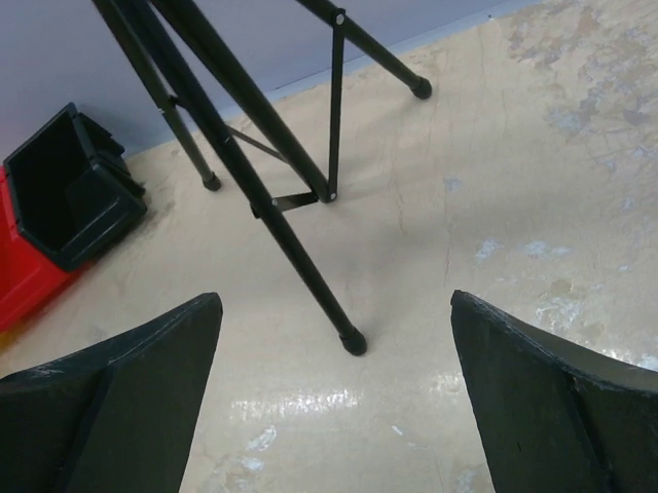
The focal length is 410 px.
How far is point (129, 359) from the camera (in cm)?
8.5
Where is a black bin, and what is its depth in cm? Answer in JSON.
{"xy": [76, 197], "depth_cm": 54.9}
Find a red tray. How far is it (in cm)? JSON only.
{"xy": [31, 279], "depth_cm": 46.2}
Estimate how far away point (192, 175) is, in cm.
49.3
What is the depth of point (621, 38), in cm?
36.0
